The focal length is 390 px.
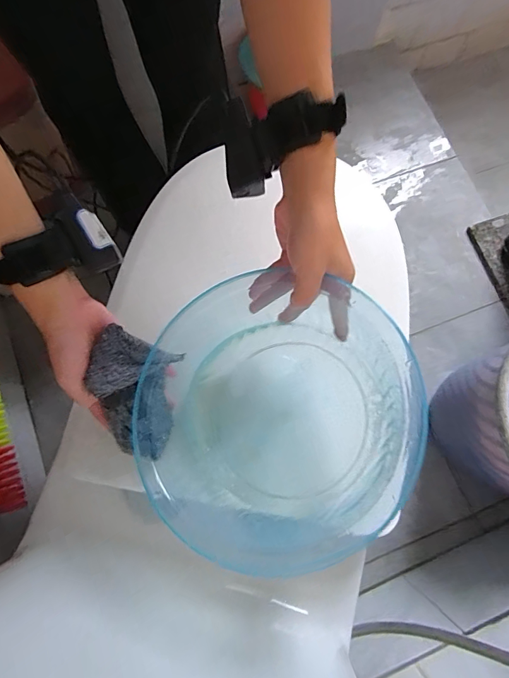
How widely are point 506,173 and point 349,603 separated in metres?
1.399

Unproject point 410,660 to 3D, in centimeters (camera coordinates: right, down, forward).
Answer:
(22.3, 45.8, 56.1)

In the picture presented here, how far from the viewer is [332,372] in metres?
0.383

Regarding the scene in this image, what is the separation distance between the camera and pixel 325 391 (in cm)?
38.3

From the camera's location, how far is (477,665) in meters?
0.517

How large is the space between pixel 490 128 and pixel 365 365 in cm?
141.3

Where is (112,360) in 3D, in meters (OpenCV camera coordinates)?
(-0.125, 0.019, 0.346)

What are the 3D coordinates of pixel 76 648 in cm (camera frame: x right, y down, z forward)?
(-16.5, 28.7, 36.6)

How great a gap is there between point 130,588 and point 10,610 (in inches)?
4.23

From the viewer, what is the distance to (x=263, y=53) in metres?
0.293

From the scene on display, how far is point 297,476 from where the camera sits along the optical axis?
37.2 cm

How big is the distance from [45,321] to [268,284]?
195 mm

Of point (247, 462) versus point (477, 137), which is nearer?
point (247, 462)

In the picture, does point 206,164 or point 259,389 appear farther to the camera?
point 206,164

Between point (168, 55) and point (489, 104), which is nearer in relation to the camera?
point (168, 55)

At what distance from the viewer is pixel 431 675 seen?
21.14 inches

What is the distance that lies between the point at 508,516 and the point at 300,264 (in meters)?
0.819

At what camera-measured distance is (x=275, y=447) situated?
0.386 metres

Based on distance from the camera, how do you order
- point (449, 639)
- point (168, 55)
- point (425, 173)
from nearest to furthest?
1. point (449, 639)
2. point (168, 55)
3. point (425, 173)

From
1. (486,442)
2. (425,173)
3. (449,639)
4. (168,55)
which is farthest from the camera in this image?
(425,173)

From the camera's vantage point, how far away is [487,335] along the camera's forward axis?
0.936 m

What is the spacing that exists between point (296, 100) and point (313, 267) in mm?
120

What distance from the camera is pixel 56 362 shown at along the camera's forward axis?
342 mm
